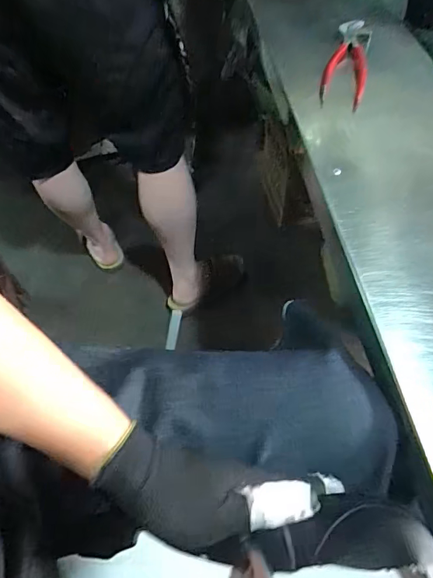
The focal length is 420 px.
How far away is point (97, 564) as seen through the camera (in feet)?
1.015

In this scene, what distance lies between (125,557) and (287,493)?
12.6cm

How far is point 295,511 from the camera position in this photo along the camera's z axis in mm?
270

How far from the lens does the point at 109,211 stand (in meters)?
1.152

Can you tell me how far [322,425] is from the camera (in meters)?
0.350

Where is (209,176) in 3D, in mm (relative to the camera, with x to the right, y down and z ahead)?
(-17, -284, 1066)

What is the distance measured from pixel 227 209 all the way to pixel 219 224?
0.046 m

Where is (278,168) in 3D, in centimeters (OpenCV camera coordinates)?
(14.9, -28.9, 101.4)

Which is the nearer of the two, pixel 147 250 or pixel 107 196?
pixel 107 196

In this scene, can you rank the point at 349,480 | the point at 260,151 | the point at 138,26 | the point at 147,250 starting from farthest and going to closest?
1. the point at 147,250
2. the point at 260,151
3. the point at 138,26
4. the point at 349,480

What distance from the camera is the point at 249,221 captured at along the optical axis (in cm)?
111.0

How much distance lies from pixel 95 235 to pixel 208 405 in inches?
37.46

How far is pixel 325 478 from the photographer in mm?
327

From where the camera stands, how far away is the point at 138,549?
0.958 feet

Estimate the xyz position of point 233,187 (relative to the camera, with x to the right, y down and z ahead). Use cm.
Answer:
(4.3, -25.6, 106.9)

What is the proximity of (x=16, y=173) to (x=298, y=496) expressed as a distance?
1.070 meters

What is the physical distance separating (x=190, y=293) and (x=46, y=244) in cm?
44.8

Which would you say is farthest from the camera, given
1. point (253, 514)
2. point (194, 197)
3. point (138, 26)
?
point (194, 197)

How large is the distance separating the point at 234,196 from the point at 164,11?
1.456ft

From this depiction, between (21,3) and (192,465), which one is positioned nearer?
(192,465)

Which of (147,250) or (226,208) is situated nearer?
(226,208)

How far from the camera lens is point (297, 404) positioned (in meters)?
0.359

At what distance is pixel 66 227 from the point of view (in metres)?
1.195
